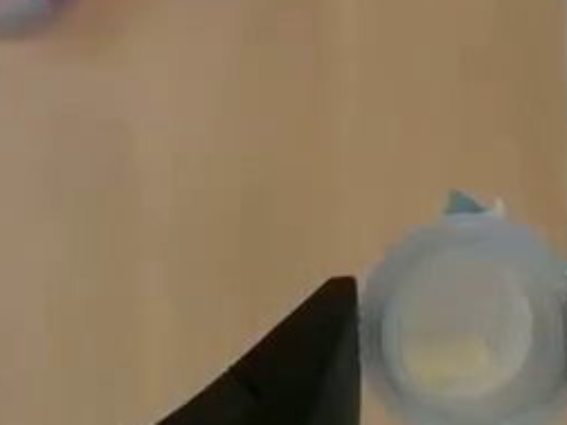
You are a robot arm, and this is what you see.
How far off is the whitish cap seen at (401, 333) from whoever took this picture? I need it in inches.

4.0

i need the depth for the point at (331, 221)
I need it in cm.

21.9

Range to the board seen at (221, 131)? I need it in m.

0.215

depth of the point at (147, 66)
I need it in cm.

21.3

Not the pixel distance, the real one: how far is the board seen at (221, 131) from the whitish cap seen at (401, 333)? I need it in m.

0.125

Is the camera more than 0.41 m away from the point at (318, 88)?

no

